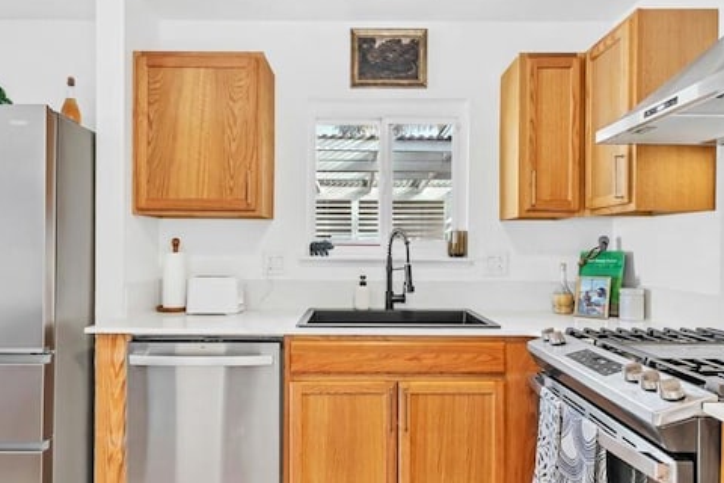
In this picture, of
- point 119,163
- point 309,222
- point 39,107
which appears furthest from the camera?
point 309,222

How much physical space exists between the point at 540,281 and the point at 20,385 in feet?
7.97

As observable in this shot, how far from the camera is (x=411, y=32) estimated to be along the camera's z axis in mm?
3163

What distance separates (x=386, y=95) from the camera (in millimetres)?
3196

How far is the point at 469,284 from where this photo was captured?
3.17m

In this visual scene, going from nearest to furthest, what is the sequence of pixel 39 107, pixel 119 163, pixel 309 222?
pixel 39 107
pixel 119 163
pixel 309 222

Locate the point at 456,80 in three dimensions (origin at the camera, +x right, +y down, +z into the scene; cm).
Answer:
(49, -84, 320)

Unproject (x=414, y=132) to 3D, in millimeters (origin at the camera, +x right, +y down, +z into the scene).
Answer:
(276, -580, 3232)

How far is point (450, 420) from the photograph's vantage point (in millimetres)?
2422

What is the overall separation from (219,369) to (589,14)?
2.48m

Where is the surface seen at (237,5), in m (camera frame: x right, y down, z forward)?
(-0.61, -1.16, 2.99)

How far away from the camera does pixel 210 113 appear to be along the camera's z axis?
9.03 feet

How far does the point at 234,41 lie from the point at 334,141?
727 millimetres

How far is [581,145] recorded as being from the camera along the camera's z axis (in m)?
2.75

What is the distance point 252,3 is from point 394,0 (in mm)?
690

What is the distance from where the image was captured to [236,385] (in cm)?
240

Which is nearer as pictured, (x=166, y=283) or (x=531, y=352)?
(x=531, y=352)

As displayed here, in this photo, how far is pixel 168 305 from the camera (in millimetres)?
2941

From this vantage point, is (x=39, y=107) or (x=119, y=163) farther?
(x=119, y=163)

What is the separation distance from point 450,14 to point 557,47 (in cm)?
60

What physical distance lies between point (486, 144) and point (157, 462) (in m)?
2.17

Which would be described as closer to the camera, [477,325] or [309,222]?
[477,325]

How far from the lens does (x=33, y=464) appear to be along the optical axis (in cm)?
227
